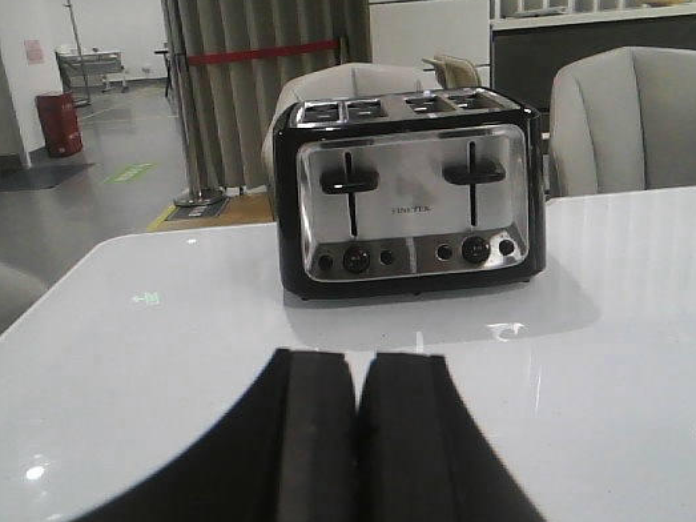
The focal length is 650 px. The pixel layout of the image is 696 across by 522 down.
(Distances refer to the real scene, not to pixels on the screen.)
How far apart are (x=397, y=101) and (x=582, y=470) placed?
1.526 ft

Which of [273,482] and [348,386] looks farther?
[348,386]

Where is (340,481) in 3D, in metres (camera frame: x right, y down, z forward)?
(-0.001, 0.028, 0.084)

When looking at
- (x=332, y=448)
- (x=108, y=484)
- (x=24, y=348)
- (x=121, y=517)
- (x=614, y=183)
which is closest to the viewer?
(x=121, y=517)

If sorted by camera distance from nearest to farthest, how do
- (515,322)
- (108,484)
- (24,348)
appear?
1. (108,484)
2. (515,322)
3. (24,348)

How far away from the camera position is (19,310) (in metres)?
0.750

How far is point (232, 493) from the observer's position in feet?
0.244

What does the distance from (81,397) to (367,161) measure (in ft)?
1.033

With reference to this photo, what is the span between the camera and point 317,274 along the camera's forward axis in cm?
63.6

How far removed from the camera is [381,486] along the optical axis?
0.264 ft

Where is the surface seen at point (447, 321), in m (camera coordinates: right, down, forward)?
(0.092, 0.055, 0.597)

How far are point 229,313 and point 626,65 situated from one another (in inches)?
42.66

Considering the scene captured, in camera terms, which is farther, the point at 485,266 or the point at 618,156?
the point at 618,156

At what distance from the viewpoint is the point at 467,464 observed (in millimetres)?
85

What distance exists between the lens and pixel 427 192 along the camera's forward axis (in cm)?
61.5

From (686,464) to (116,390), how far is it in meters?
0.414

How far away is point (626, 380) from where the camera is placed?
480 millimetres

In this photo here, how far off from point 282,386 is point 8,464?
43.1 cm

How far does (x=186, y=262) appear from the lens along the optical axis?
81.4cm

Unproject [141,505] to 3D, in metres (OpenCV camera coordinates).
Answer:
(-0.022, 0.026, 0.071)

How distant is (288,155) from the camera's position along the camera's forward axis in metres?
0.606

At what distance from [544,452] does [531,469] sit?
1.9 cm

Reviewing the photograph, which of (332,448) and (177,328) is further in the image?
(177,328)
